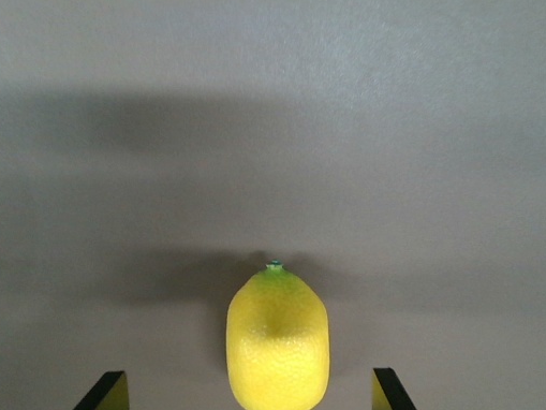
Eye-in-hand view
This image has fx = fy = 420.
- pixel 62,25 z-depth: 22.6 cm
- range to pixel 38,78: 23.3 cm
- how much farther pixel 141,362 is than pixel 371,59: 4.8 cm
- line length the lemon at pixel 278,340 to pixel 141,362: 12.0 cm
